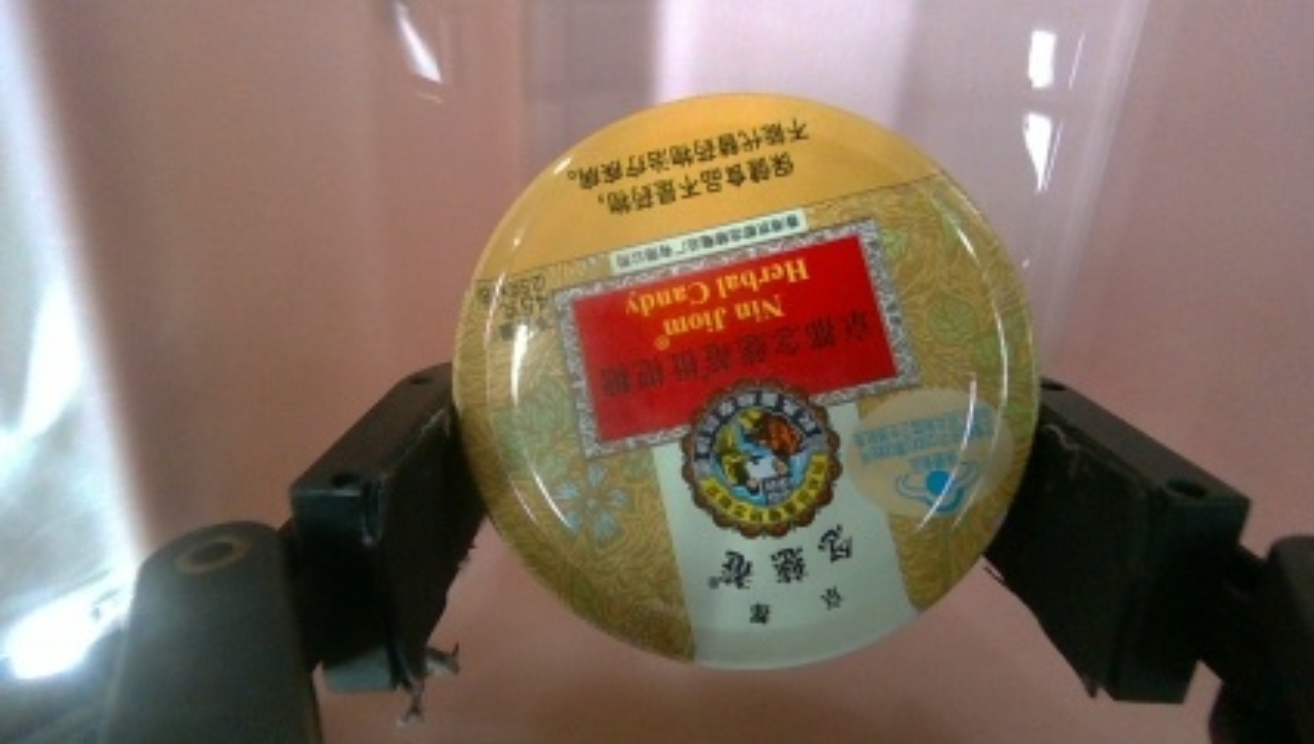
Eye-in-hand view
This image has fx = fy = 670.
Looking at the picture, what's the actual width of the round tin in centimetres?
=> ~6.9 centimeters.
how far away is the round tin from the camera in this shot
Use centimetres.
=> ~7.9 centimeters.
